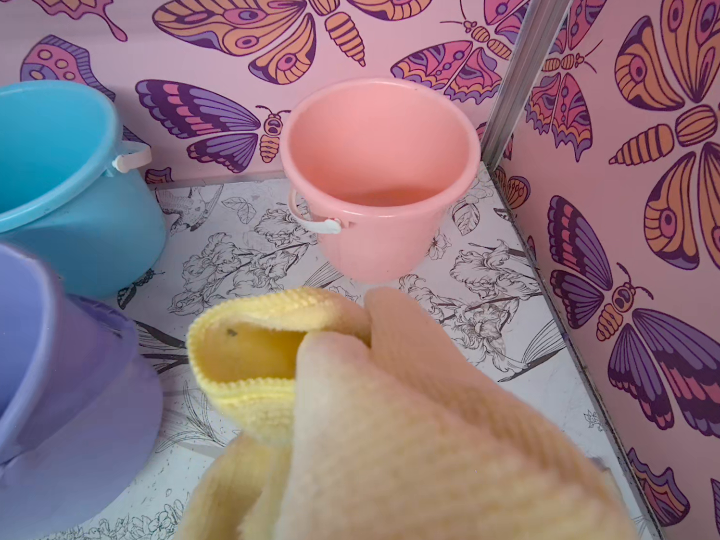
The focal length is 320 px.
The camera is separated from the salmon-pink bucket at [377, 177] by 48.3 cm.
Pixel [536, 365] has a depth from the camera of 41.7 cm.
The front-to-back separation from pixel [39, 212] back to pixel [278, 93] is 18.8 cm.
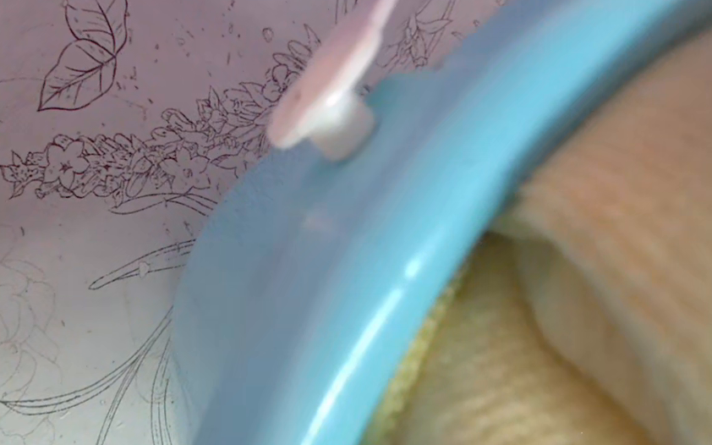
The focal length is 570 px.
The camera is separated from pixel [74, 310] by 22.3 cm.
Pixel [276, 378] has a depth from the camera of 5.8 cm.
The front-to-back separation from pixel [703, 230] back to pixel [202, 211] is 19.0 cm.
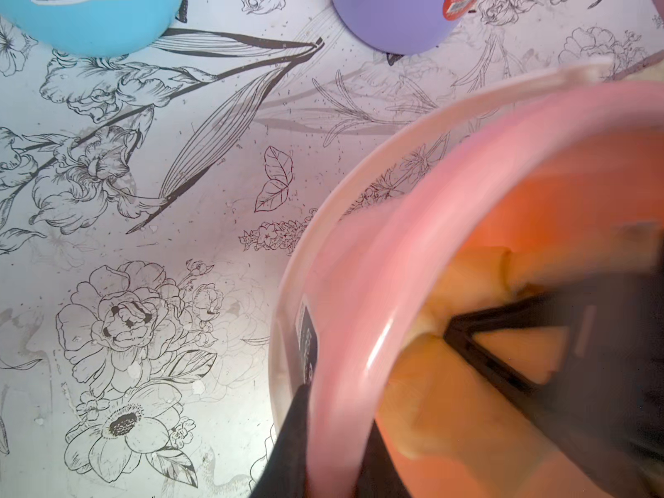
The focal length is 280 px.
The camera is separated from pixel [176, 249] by 26.3 cm.
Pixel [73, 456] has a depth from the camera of 23.7 cm.
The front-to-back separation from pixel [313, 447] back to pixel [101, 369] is 17.7 cm.
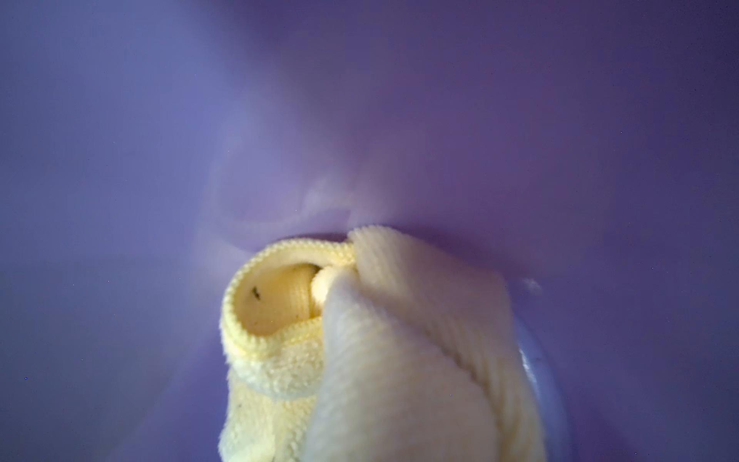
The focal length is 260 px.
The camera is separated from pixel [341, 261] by 7.4 cm.
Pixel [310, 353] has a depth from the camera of 6.7 cm.
